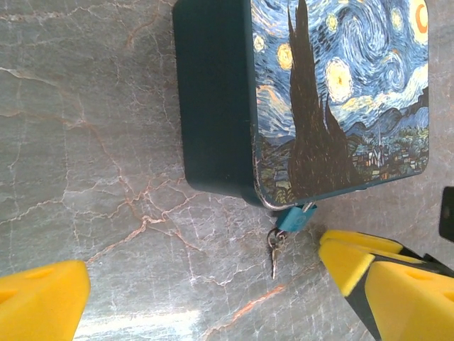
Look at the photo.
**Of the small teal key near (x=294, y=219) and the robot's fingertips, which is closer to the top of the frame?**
The small teal key near (x=294, y=219)

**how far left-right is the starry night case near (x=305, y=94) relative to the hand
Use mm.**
36 mm to the right

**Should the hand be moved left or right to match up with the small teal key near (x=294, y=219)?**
Right

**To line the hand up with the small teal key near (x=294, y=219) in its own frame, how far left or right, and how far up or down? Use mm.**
52 mm to the right, 57 mm down

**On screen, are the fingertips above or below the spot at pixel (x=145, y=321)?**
Above

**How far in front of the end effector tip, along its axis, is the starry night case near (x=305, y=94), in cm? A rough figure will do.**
About 7 cm

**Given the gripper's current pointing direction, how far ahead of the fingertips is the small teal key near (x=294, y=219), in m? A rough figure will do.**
About 0.11 m

